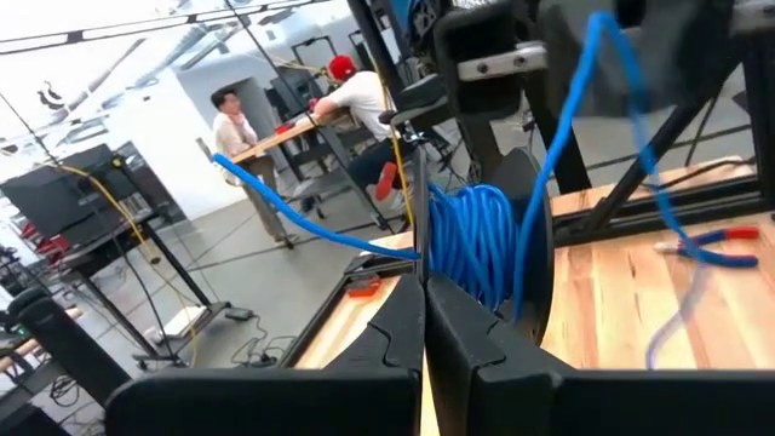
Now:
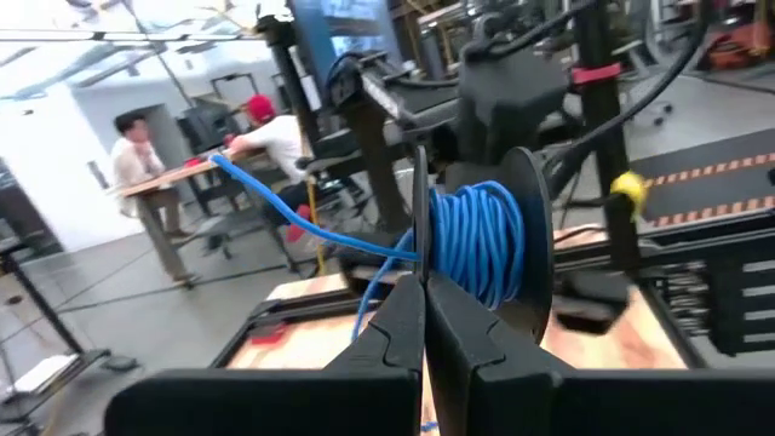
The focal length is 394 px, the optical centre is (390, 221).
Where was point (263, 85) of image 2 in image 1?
[341, 45]
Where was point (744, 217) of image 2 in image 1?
out of view
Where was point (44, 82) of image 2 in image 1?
[155, 70]
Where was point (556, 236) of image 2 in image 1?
[680, 174]
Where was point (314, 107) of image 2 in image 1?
[395, 59]
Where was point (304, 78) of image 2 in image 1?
[383, 31]
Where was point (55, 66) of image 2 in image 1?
[162, 52]
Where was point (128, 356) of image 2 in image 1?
[245, 308]
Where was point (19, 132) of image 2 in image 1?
[142, 117]
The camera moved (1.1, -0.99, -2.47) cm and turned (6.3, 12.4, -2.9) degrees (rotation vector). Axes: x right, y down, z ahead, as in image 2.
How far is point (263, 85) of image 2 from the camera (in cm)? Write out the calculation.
Match in image 1: (341, 45)
Lens distortion: small
Corrected for the turn = (341, 45) rotated by (-6.3, -12.4, 2.9) degrees = (263, 83)
Shift in y = 83 − 85 = -2 px, too small to triangulate
Estimated depth ≈ 491.5 cm
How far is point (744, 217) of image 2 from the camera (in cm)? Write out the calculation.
Match in image 1: out of view, so can't triangulate
Estimated depth ≈ 60.5 cm
